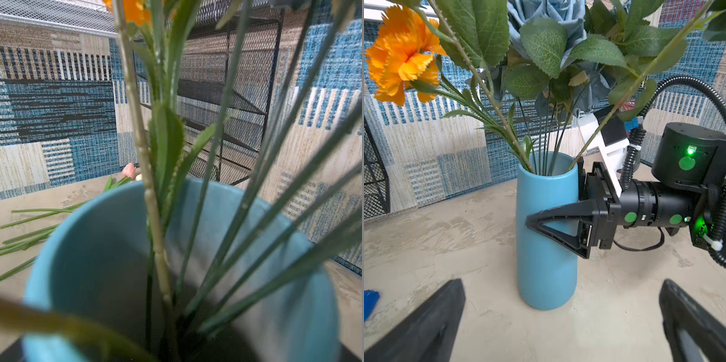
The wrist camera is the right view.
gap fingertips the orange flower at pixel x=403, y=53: 19.6cm
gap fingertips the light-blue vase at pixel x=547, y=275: 18.8cm
